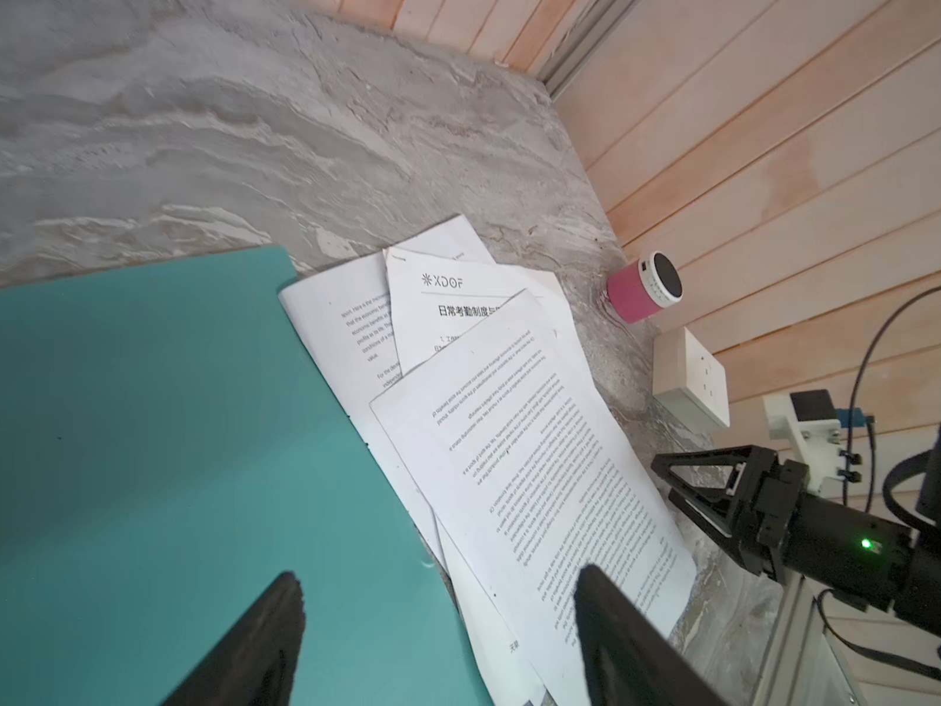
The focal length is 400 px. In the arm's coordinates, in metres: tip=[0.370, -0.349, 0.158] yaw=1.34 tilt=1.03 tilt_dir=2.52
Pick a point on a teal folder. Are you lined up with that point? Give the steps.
Teal folder: pixel (129, 459)
Where the gripper would land if lowered straight down: (288, 582)
Offset right in the picture ≈ -0.079 m
Offset up in the picture ≈ 0.048 m
Picture right, in the arm's axes = (cos(yaw), sin(yaw)) = (cos(1.34), sin(1.34)) = (0.229, 0.973)
Picture up, in the arm's axes = (-sin(yaw), cos(yaw)) = (-0.973, 0.229)
Move = offset right · picture right + offset up · picture up = -0.079 · (0.229, 0.973) + 0.048 · (-0.973, 0.229) = (-0.065, -0.066) m
Goal = tip + move = (0.370, -0.349) + (-0.065, -0.066) = (0.305, -0.415) m
Length of the move = √((-0.065)² + (-0.066)²) = 0.093 m
Lined up (within 0.02 m)? 0.093 ≥ 0.02, so no
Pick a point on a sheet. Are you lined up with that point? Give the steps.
Sheet: pixel (510, 442)
Where the gripper would land if lowered straight down: (288, 582)
Offset right in the picture ≈ 0.158 m
Offset up in the picture ≈ 0.088 m
Picture right, in the arm's axes = (cos(yaw), sin(yaw)) = (cos(1.34), sin(1.34)) = (0.229, 0.973)
Picture up, in the arm's axes = (-sin(yaw), cos(yaw)) = (-0.973, 0.229)
Move = offset right · picture right + offset up · picture up = 0.158 · (0.229, 0.973) + 0.088 · (-0.973, 0.229) = (-0.049, 0.174) m
Goal = tip + move = (0.370, -0.349) + (-0.049, 0.174) = (0.321, -0.175) m
Length of the move = √((-0.049)² + 0.174²) = 0.181 m
Lined up (within 0.02 m)? 0.181 ≥ 0.02, so no
